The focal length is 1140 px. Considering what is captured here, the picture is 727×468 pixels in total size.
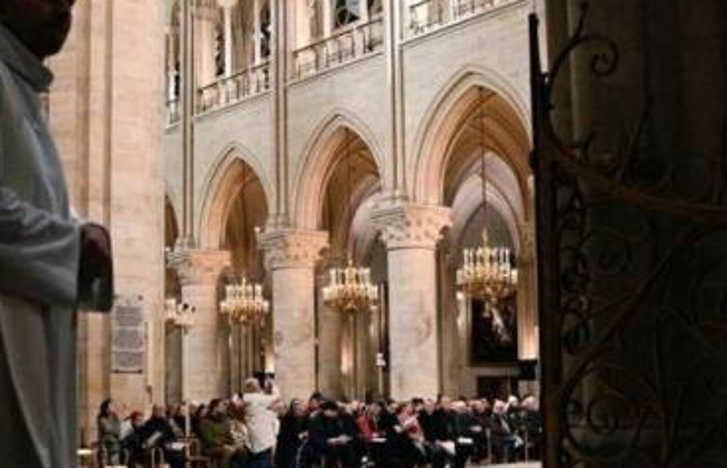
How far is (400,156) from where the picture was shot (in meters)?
23.2

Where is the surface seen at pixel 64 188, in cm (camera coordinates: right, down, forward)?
(-68, -10, 255)

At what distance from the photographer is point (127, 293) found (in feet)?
48.3

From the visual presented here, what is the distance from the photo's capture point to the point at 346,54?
82.3ft

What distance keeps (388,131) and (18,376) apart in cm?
2147

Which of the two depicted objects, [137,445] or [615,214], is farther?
[137,445]

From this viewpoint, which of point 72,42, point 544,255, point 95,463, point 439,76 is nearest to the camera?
point 544,255

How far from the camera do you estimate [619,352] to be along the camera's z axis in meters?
4.02

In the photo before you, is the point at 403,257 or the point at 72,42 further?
the point at 403,257

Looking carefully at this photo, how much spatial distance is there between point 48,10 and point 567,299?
2085mm

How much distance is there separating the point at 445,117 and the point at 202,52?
29.5ft

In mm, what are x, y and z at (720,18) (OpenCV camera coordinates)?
(1272, -768, 4214)

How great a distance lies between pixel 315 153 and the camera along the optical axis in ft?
83.1

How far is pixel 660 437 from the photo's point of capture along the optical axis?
148 inches

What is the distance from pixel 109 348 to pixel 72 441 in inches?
493

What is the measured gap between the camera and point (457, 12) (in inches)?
896

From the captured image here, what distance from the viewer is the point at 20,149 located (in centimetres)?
242

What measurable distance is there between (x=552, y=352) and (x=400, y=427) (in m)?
11.8

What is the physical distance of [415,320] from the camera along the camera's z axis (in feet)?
73.3

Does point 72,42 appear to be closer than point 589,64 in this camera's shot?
No

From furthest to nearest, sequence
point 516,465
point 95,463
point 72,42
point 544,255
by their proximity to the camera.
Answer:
1. point 516,465
2. point 72,42
3. point 95,463
4. point 544,255

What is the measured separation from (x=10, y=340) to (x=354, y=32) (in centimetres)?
2328

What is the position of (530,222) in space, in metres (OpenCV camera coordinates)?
(4.31, -0.30, 30.02)
